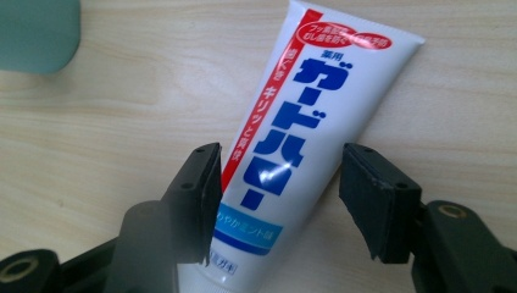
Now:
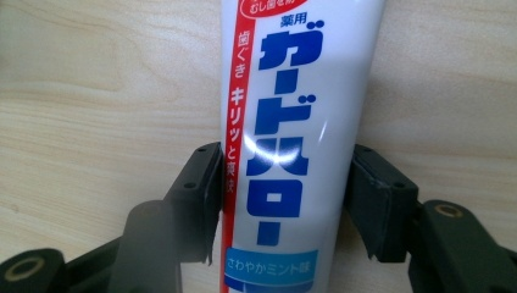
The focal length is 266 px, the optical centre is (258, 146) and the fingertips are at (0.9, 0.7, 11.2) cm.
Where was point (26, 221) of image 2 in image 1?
[66, 214]
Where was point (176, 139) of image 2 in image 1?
[193, 141]
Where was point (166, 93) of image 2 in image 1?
[190, 105]
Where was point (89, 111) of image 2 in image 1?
[130, 121]
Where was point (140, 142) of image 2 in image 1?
[166, 144]
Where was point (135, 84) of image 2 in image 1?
[167, 99]
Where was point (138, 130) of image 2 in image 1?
[165, 134]
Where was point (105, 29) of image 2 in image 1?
[149, 60]
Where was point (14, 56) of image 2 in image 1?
[81, 81]
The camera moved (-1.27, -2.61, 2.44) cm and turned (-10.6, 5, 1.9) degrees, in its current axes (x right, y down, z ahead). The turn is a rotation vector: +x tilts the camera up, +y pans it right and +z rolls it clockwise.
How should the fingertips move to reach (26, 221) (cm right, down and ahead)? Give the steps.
In image 1: (66, 214)
Lens distortion: small
Corrected for the turn = (66, 214) rotated by (10.6, -5, -1.9) degrees = (37, 173)
Parallax in y = 173 - 221 = -48 px
Pixels from centre = 173 - 146 = 27 px
Depth = (focal length * move down - pixels from centre * move ahead) / parallax = (266 * (-2.61) - 27 * 2.44) / (-48) = (-694.26 - 65.88) / (-48) = -760.14 / (-48) = 15.8 cm
Right of the camera = (x - centre x) * depth / focal length = (26 - 258) * 15.8 / 266 = -13.8 cm
Down from the camera = (y - centre y) * depth / focal length = (221 - 146) * 15.8 / 266 = 4.5 cm
From the fingertips = (right, down, depth) - fingertips = (-13.8, 4.5, 15.8) - (0.9, 0.7, 11.2) = (-14.7, 3.8, 4.6) cm
Between the fingers? no
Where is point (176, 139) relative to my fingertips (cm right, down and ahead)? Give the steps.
In image 1: (193, 141)
Lens distortion: small
Corrected for the turn = (193, 141) rotated by (10.6, -5, -1.9) degrees = (165, 93)
Parallax in y = 93 - 139 = -46 px
Pixels from centre = 93 - 146 = -53 px
Depth = (focal length * move down - pixels from centre * move ahead) / parallax = (266 * (-2.61) - (-53) * 2.44) / (-46) = (-694.26 - (-129.32)) / (-46) = -564.94 / (-46) = 12.3 cm
Right of the camera = (x - centre x) * depth / focal length = (176 - 258) * 12.3 / 266 = -3.8 cm
Down from the camera = (y - centre y) * depth / focal length = (139 - 146) * 12.3 / 266 = -0.3 cm
From the fingertips = (right, down, depth) - fingertips = (-3.8, -0.3, 12.3) - (0.9, 0.7, 11.2) = (-4.7, -1.0, 1.1) cm
Between the fingers? maybe
